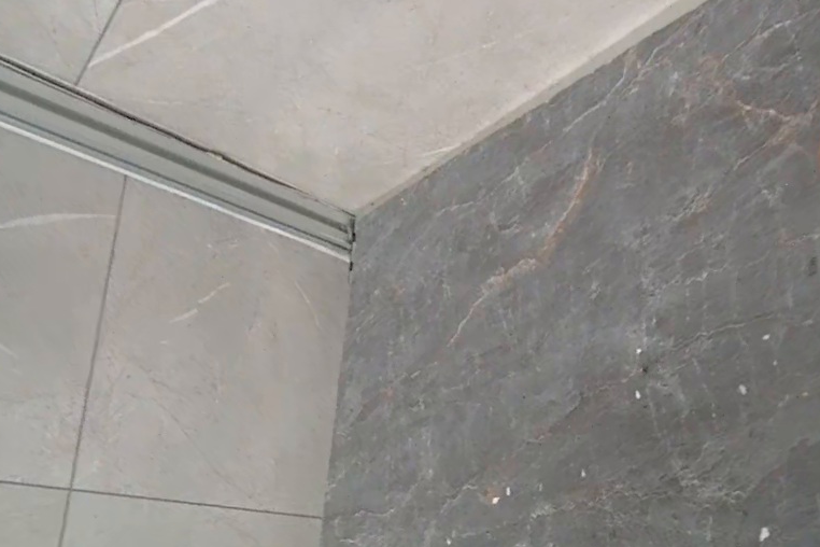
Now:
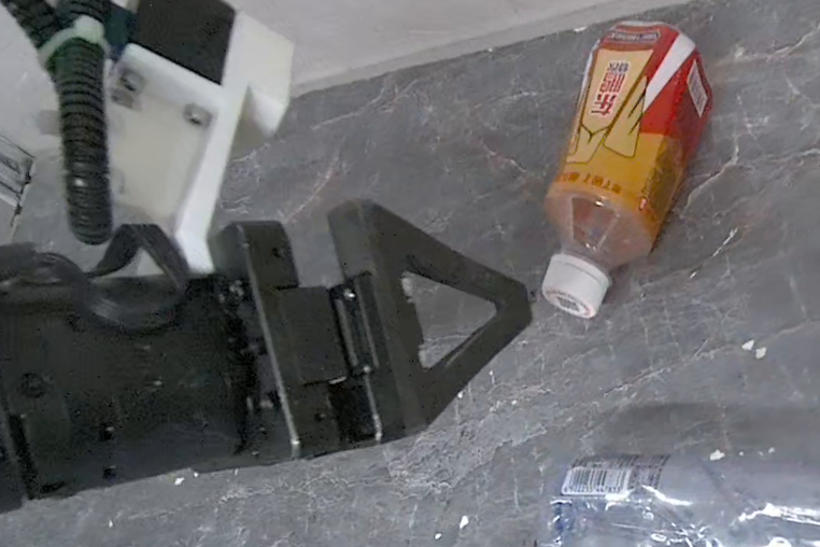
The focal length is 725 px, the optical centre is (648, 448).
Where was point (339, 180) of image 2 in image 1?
[595, 178]
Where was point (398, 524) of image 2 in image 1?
[695, 538]
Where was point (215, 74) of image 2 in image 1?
moved
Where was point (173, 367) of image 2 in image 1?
moved
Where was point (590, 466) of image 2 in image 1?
out of view
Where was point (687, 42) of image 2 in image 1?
out of view
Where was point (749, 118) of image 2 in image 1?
out of view
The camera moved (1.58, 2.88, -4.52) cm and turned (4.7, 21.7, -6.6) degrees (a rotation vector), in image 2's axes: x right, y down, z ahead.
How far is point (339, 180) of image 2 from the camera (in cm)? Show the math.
Same point in image 1: (595, 178)
Lens distortion: small, but non-square pixels can throw off triangulation
Depth: about 48.3 cm
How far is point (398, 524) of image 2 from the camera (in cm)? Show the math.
Same point in image 1: (695, 538)
Lens distortion: small
With the camera's turn undone = (695, 538) rotated by (-4.7, -21.7, 6.6) degrees = (396, 595)
Shift in y = 595 - 524 = 71 px
Pixels from centre = 595 - 448 = 147 px
Depth = (focal length * move down - pixels from centre * move ahead) / shift = (725 * 2.88 - 147 * (-4.52)) / 71 = (2088 - (-664.44)) / 71 = 2752.44 / 71 = 38.8 cm
